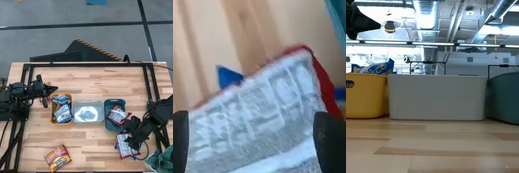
the white-and-red noodle packet at (254, 134) camera distance ... 19 centimetres.
the spot at (219, 150) distance from lens ... 20 centimetres.
nearer the camera, the spot at (279, 102) or the spot at (220, 49) ... The spot at (279, 102).
lens-to-spot at (336, 147) distance ... 9 centimetres.
